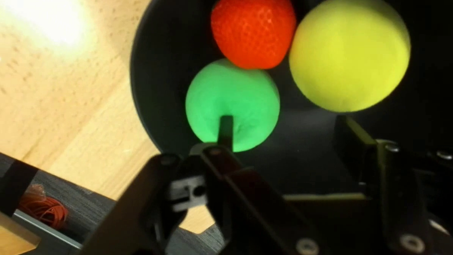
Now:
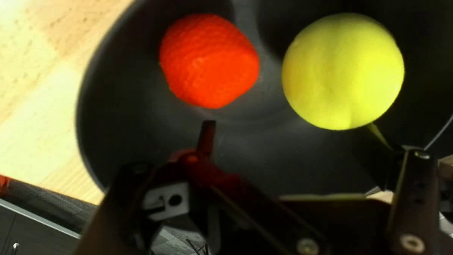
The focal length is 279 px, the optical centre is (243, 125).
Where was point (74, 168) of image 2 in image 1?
[124, 175]
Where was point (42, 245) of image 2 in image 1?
out of view
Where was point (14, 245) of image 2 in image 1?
out of view
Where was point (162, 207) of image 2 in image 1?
on the gripper
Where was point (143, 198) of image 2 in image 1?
on the gripper
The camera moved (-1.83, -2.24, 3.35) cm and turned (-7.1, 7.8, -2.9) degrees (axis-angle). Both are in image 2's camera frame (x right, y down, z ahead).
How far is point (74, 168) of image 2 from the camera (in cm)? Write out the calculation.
Match in image 1: (124, 175)
Lens distortion: small
With the camera's turn undone = (124, 175) rotated by (7.1, -7.8, 2.9) degrees = (76, 135)
Disparity in y = 135 - 168 = -33 px
Pixels from centre = 135 - 125 = 10 px
Depth = (focal length * move down - pixels from centre * move ahead) / disparity = (279 * (-2.24) - 10 * 3.35) / (-33) = (-624.96 - 33.5) / (-33) = -658.46 / (-33) = 20.0 cm
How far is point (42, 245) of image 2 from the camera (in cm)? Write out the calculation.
Match in image 1: out of view, so can't triangulate
Depth ≈ 143.5 cm
